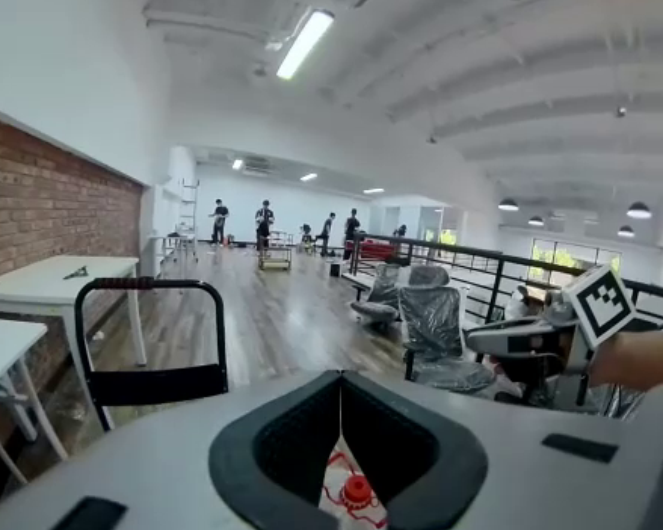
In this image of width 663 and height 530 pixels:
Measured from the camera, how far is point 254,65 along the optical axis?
2110 mm

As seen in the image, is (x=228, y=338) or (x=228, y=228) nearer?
(x=228, y=338)

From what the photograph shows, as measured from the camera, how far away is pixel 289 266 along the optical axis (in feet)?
15.910

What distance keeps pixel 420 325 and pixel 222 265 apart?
166.33 inches

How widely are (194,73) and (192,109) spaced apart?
1.876ft

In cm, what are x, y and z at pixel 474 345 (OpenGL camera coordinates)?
(17.5, -9.9, -24.3)

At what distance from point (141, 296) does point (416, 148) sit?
549.0cm

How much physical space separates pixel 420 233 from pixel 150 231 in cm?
487.4

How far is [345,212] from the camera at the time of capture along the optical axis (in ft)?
16.408

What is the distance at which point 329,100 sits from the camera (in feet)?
11.614

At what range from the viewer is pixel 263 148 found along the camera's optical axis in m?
3.280

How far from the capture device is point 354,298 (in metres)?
3.411

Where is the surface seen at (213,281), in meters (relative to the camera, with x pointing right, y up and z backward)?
(-1.880, -0.268, -3.407)

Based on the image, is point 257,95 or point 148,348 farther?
point 257,95

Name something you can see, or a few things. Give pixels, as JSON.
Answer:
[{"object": "jug", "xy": [352, 523]}]

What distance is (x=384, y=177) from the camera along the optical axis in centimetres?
425.7

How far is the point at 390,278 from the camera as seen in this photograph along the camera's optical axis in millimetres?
2631

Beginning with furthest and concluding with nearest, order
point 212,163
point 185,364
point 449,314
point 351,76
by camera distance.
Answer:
point 212,163 > point 351,76 > point 449,314 > point 185,364
